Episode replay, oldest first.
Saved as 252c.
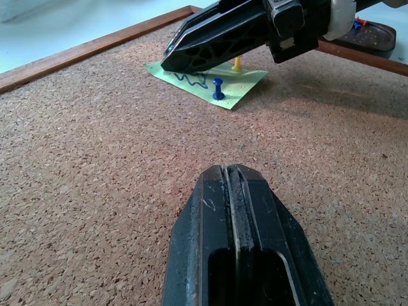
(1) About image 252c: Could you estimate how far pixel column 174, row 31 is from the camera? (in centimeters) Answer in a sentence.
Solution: The camera sees pixel column 174, row 31 at a depth of 23.6 centimeters.
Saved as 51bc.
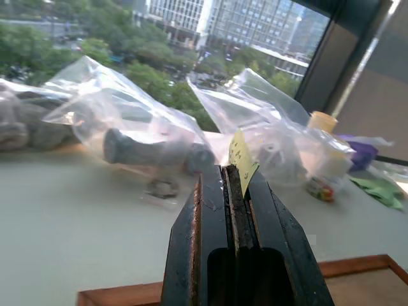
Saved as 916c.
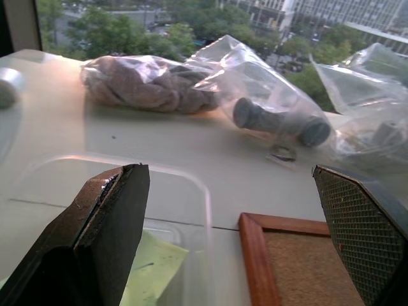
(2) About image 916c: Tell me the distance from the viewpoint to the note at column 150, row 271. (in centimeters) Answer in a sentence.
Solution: In camera coordinates, the note at column 150, row 271 has a depth of 20.4 centimeters.
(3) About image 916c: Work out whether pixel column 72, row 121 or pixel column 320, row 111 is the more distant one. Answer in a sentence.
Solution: Comparing pixel column 72, row 121 with pixel column 320, row 111, the object at greater depth is pixel column 320, row 111.
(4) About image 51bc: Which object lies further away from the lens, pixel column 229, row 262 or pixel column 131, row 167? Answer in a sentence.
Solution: Of pixel column 229, row 262 and pixel column 131, row 167, the one sitting further away is pixel column 131, row 167.
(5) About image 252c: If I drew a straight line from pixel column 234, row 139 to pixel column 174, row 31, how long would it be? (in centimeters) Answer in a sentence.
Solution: The direct distance between pixel column 234, row 139 and pixel column 174, row 31 works out to 15.6 centimeters.
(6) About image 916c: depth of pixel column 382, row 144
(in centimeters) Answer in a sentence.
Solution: The distance between the camera and pixel column 382, row 144 comes out to 37.0 centimeters.
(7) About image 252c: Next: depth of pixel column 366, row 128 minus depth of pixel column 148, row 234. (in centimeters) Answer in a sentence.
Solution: The difference in camera distance, pixel column 366, row 128 minus pixel column 148, row 234, is 5.4 centimeters.
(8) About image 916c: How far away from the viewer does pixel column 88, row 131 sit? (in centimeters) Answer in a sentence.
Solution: Pixel column 88, row 131 appears at a camera distance of 35.2 centimeters.
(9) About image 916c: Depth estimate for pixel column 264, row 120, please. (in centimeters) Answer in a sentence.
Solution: Seen from the camera, pixel column 264, row 120 lies at a depth of 39.9 centimeters.
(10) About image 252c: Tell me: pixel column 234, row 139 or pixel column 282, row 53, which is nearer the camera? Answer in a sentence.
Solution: Between pixel column 282, row 53 and pixel column 234, row 139, the nearer to the camera turns out to be pixel column 234, row 139.
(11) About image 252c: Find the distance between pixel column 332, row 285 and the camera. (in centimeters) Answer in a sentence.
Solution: From the lens, pixel column 332, row 285 is about 8.6 centimeters away.
